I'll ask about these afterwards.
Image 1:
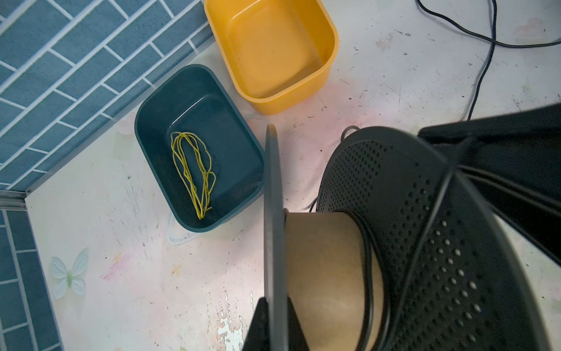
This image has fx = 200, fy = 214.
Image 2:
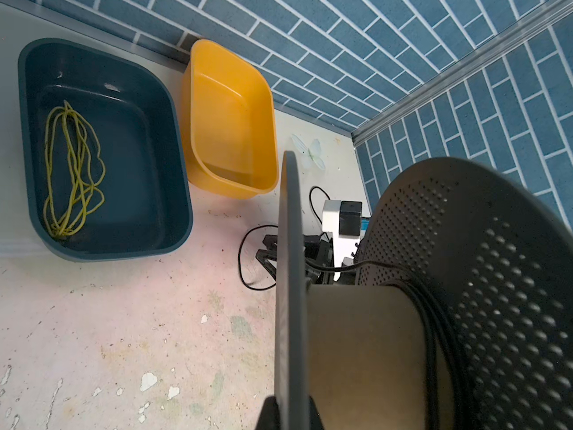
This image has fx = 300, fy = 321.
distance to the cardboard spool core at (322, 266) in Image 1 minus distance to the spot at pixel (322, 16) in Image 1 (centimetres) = -20
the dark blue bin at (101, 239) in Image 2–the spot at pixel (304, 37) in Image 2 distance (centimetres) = 48
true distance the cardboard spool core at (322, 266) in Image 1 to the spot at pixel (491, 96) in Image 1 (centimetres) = 39
